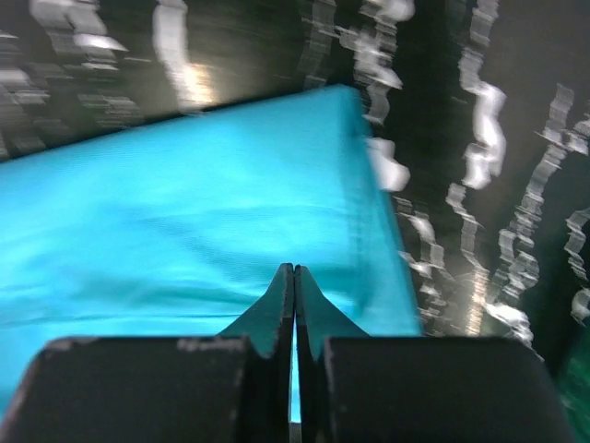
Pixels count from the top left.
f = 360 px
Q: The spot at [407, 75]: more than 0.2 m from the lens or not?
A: Nope
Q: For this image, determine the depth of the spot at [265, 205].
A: 0.211 m
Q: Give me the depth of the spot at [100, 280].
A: 0.262 m
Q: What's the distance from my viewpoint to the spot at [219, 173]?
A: 0.201 m
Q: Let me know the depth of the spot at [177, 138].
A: 0.192 m
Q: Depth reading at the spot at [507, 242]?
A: 0.208 m
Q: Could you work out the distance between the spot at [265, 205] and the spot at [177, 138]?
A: 0.060 m
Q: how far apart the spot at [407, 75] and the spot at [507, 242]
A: 0.115 m
